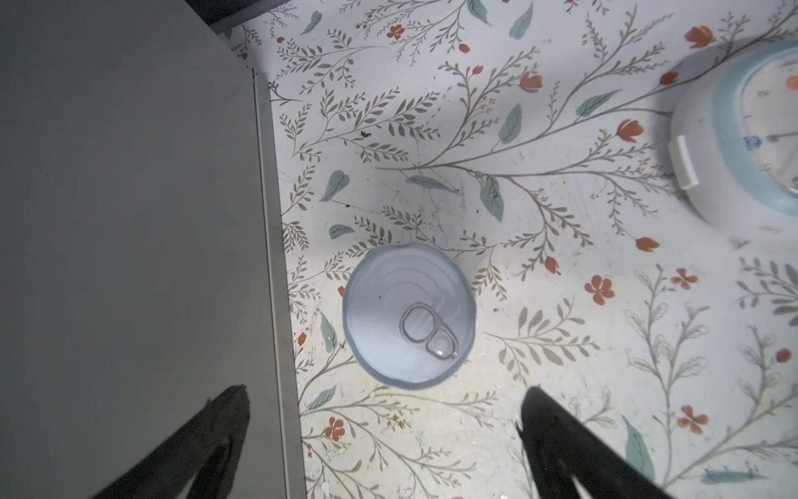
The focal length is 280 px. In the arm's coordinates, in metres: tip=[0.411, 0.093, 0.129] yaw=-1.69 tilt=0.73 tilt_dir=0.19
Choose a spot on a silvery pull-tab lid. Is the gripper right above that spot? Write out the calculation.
Silvery pull-tab lid: pixel (410, 315)
Where the gripper would land: (410, 368)
Offset right in the picture ≈ 0.001 m
Offset up in the picture ≈ 0.026 m
Picture right, in the arm's axes = (cos(yaw), sin(yaw)) = (cos(-1.69), sin(-1.69)) = (-0.119, -0.993)
Picture up, in the arm's axes = (-sin(yaw), cos(yaw)) = (0.993, -0.119)
Move = offset right × picture right + offset up × picture up = 0.001 × (-0.119, -0.993) + 0.026 × (0.993, -0.119) = (0.026, -0.004) m
Target = tip + move = (0.411, 0.093) + (0.026, -0.004) = (0.437, 0.089) m
Distance to move = √(0.026² + (-0.004)²) = 0.026 m
Lined up (within 0.02 m)? 0.026 ≥ 0.02, so no
